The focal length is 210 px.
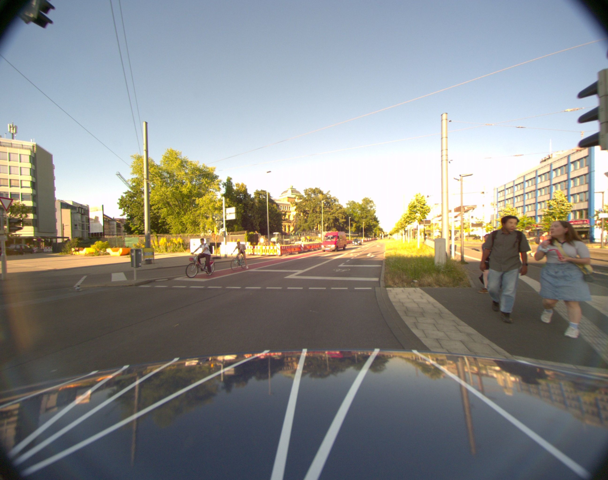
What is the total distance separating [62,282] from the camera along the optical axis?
10.2 metres

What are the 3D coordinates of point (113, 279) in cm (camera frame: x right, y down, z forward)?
(-941, 185, 1049)

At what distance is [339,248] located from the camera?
2669 centimetres

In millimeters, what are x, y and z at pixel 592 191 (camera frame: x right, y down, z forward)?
(52924, -9369, 39366)

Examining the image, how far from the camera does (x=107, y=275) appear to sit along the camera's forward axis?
39.4ft

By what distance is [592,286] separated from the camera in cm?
308

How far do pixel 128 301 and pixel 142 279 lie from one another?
525 cm

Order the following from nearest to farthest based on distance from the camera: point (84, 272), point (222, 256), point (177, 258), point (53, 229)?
point (84, 272) → point (177, 258) → point (222, 256) → point (53, 229)

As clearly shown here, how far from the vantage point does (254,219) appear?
6222cm

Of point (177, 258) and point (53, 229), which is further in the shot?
point (53, 229)

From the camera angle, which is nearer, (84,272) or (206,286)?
(206,286)

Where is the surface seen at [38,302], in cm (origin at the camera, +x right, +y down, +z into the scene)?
(-812, 182, 649)

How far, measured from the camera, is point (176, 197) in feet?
148

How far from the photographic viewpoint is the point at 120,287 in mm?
7884

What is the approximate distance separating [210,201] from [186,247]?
14.6m

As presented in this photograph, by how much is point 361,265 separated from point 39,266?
25.7m

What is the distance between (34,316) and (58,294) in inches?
128

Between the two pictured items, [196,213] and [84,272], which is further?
[196,213]

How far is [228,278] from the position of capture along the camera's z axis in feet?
32.3

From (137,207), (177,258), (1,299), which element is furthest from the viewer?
(137,207)

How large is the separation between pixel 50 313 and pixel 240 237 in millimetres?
21730

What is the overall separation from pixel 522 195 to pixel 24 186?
13199 cm

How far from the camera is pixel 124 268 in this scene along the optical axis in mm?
15069
